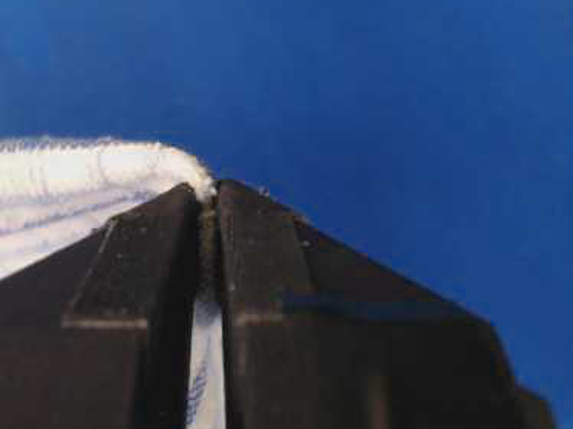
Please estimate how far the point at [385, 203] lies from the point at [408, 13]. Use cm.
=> Going straight from the point at [385, 203] to the point at [408, 13] covers 8.1 cm.
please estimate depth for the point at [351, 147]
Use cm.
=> The depth of the point at [351, 147] is 36.1 cm.
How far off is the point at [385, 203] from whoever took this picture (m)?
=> The point at [385, 203] has a depth from the camera of 0.354 m.
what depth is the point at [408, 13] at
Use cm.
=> Along the camera's viewing axis, the point at [408, 13] is 38.6 cm out.
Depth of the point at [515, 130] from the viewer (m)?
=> In this image, the depth of the point at [515, 130] is roughly 0.369 m.
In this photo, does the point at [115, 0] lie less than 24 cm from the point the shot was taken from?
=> no
